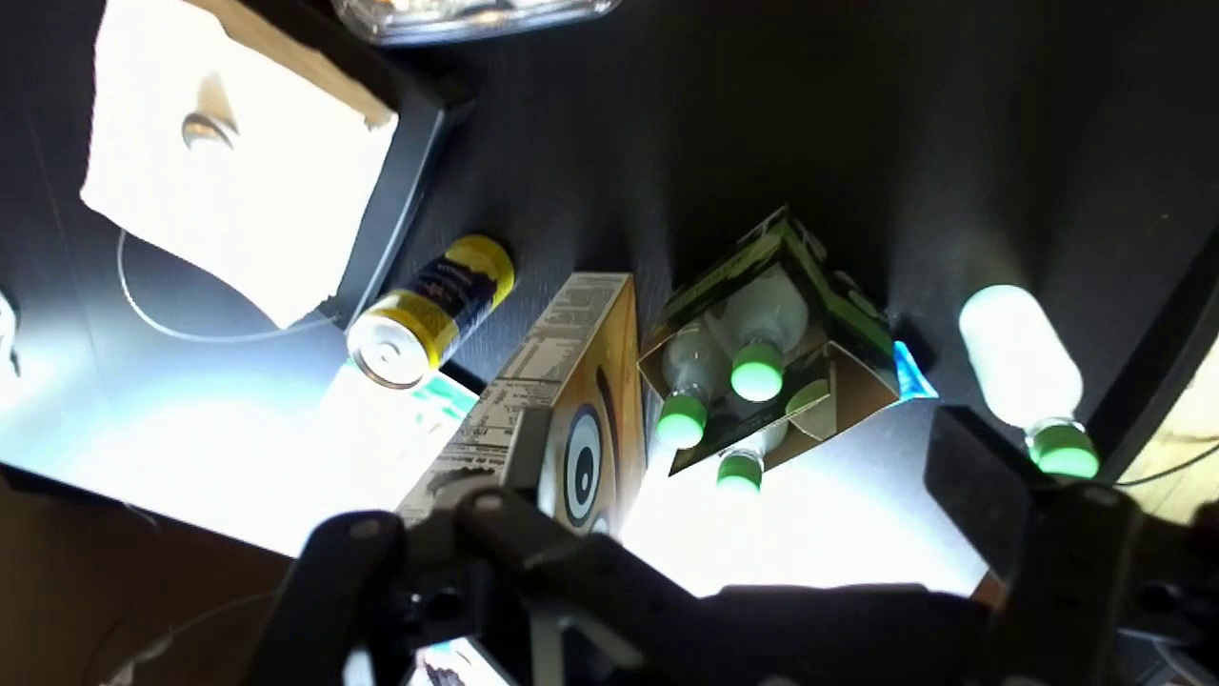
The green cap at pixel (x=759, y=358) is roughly 24 mm across.
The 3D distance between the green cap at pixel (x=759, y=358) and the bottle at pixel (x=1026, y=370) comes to 158 mm.
